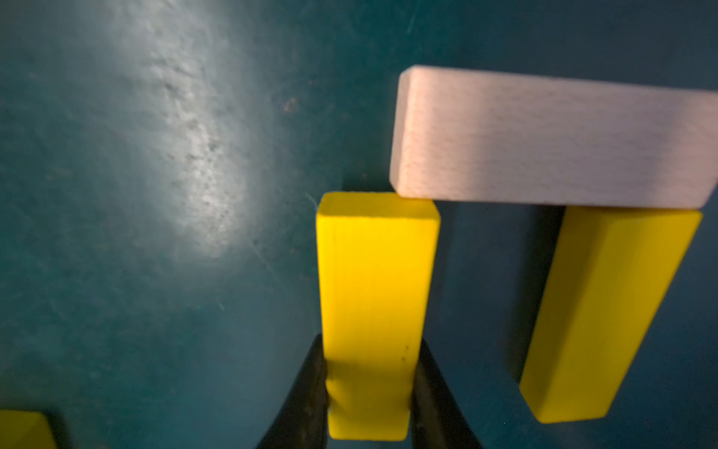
1. Which one is farther, camera-wise: pixel (435, 285) or the yellow block @ (373, 272)?
Pixel (435, 285)
2. How far apart, point to point, are the tan block @ (544, 139) and the yellow block @ (373, 272)? (in millimeters) Roughly is fine.
52 mm
3. What's the camera depth reading for pixel (467, 327)? (in millimeters) Roughly is fine.
103 mm
4. Less than 200 mm from the camera: is that where pixel (121, 349) is?
Yes
5. I need to know: is pixel (294, 118) over 100 mm from the camera?
No
